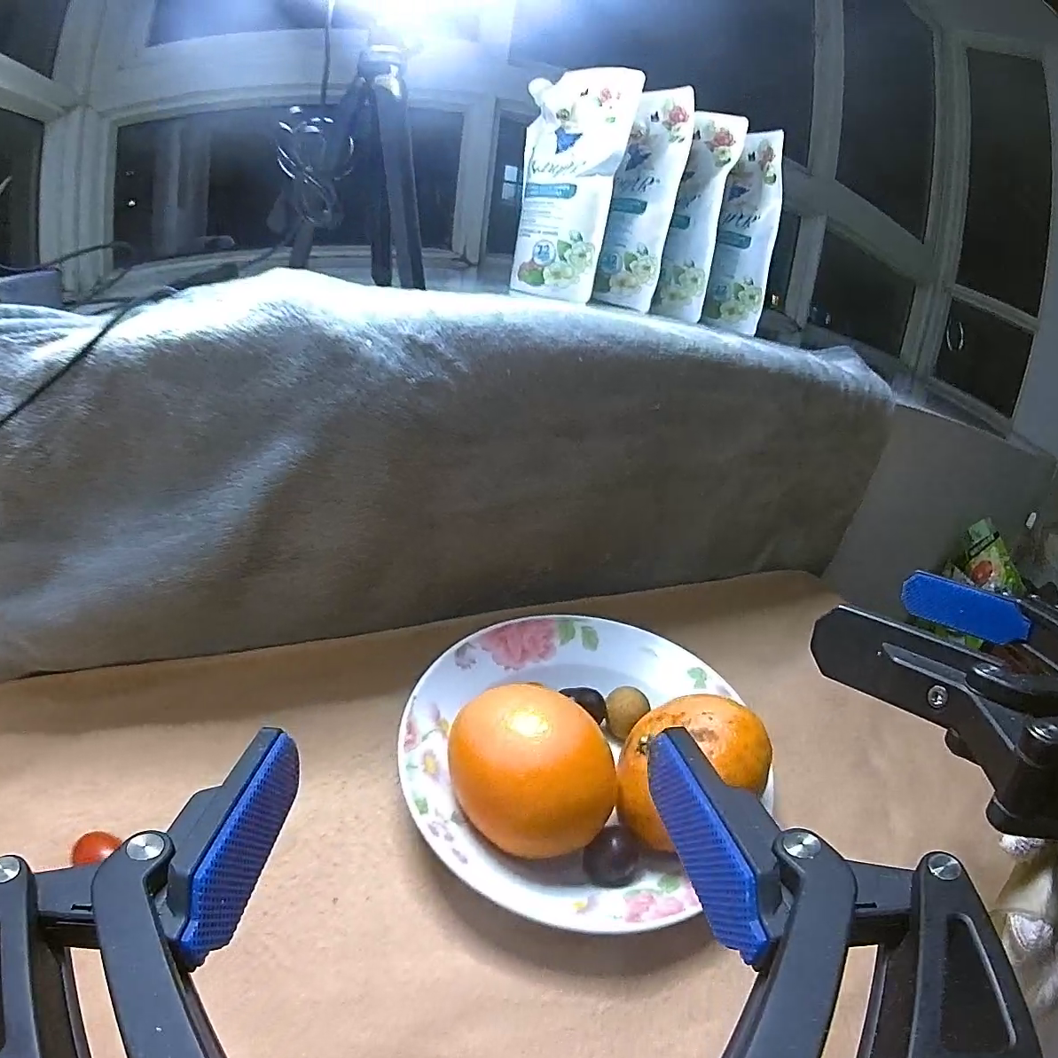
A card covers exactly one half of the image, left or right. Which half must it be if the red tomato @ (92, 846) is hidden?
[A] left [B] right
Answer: [A] left
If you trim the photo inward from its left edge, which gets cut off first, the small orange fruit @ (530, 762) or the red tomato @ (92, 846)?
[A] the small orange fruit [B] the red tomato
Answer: [B] the red tomato
